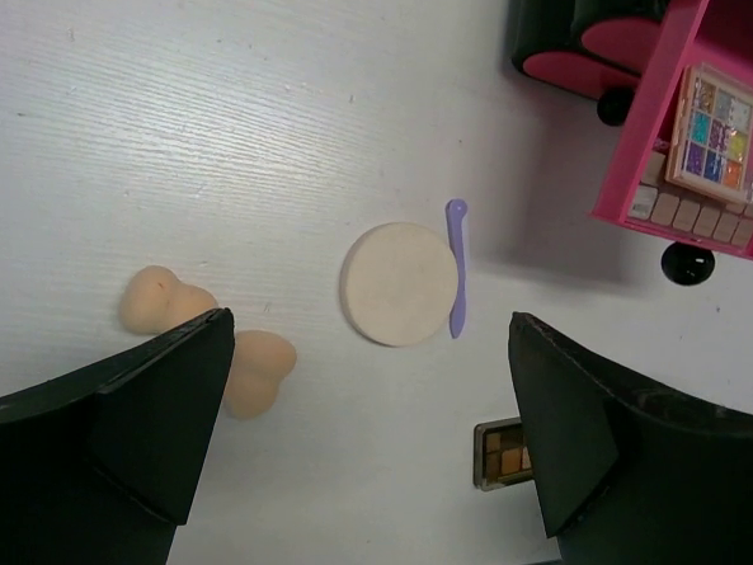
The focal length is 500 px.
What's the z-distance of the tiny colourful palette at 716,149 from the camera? Around 301 mm.
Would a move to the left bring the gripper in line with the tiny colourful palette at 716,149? Nope.
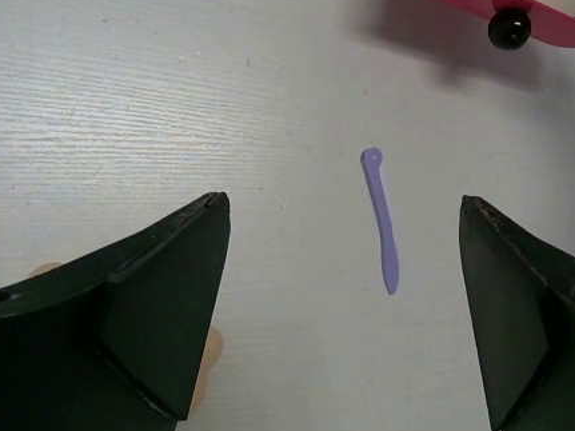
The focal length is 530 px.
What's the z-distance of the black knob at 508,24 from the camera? Around 372 mm.
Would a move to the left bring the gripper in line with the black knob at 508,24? Nope.
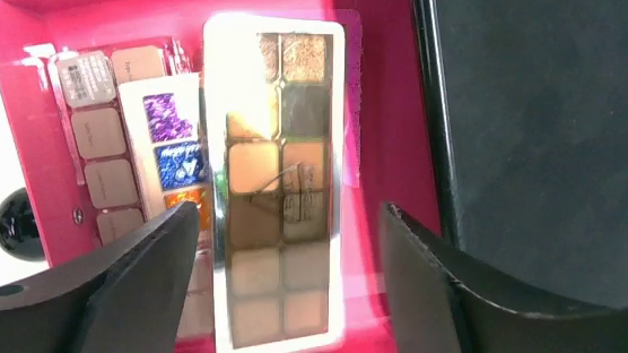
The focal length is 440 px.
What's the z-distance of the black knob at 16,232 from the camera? Around 166 mm.
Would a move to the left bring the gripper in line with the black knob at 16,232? Yep.
